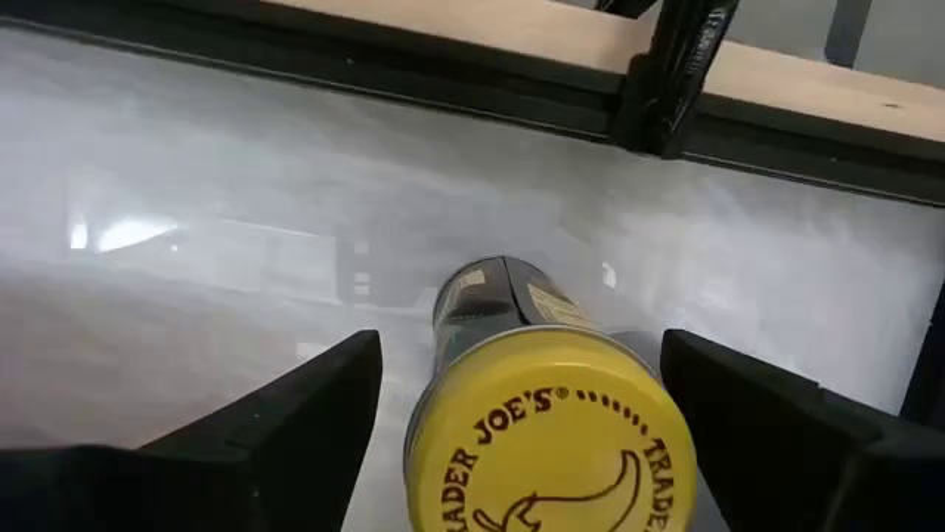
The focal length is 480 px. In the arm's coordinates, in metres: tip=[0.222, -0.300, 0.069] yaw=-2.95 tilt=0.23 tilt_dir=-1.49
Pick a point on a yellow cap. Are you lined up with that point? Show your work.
Yellow cap: at (552, 448)
Spot straight below the gripper: (529, 348)
Gap right in the picture ≈ 0.000 m
Gap up in the picture ≈ -0.004 m
Picture right, in the arm's axes = (cos(yaw), sin(yaw)) = (cos(-2.95), sin(-2.95)) = (-0.982, -0.190)
Picture up, in the arm's axes = (-sin(yaw), cos(yaw)) = (0.190, -0.982)
Move = gap right × picture right + gap up × picture up = 0.000 × (-0.982, -0.190) + (-0.004) × (0.190, -0.982) = (-0.001, 0.004) m
Goal = tip + move = (0.222, -0.300) + (-0.001, 0.004) = (0.221, -0.296) m
Distance to move = √((-0.001)² + 0.004²) = 0.004 m
Lined up (within 0.02 m)? 0.004 < 0.02, so yes
